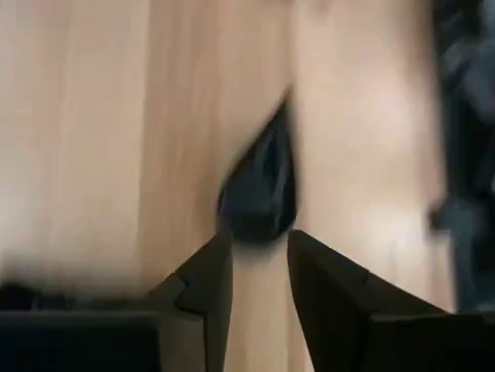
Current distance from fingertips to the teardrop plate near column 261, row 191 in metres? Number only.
0.088
